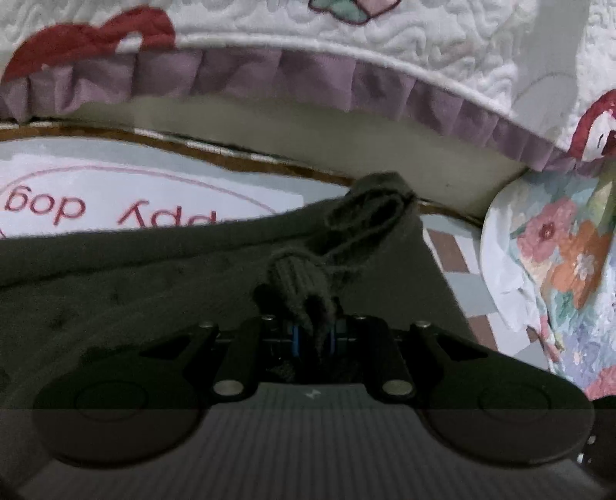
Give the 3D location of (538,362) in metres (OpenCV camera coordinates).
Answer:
(0.372, 0.193, 0.330)

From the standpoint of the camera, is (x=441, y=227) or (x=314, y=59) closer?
(x=314, y=59)

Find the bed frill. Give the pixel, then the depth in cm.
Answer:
[270, 73], 22.0 cm

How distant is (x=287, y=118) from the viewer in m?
0.27

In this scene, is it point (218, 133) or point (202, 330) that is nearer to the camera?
point (202, 330)

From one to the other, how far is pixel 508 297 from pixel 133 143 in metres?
0.52

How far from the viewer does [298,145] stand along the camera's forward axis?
298 millimetres

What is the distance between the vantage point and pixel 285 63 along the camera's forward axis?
0.21 metres

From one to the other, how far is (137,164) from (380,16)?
0.785ft

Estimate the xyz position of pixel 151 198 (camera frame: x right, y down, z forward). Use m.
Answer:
(-0.117, -0.033, 0.190)

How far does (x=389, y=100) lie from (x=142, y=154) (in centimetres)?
23.1

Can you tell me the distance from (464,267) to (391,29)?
0.30 m

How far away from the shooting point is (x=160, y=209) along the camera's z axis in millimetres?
190

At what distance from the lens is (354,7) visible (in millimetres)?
179

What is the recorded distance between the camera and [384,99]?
0.818 feet

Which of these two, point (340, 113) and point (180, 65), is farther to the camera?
point (340, 113)

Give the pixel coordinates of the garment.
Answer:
(293, 281)

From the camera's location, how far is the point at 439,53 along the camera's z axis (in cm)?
21.3

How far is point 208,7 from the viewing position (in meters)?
0.16
